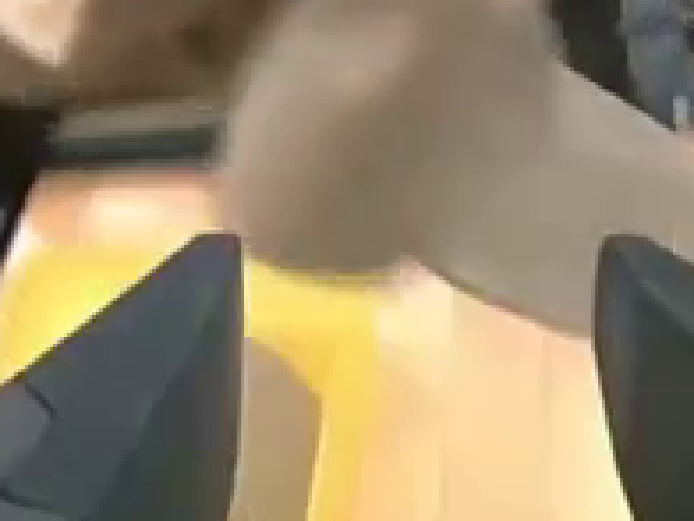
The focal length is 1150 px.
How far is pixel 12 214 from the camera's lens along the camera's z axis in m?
0.75

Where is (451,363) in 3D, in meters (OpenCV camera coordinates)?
(0.052, 0.050, 0.593)

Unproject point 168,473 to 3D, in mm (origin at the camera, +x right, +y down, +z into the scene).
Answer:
(-12, 14, 77)

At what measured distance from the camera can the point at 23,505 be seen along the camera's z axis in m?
0.06

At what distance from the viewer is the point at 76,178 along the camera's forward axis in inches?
29.79

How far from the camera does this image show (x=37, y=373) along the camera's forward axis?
0.08 metres

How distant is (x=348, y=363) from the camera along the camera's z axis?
600 mm

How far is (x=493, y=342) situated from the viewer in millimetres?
595

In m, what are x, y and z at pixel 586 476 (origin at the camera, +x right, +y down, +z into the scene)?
(0.107, 0.095, 0.538)

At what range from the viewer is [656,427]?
94mm

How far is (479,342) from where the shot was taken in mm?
597

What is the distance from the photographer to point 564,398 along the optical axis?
565mm
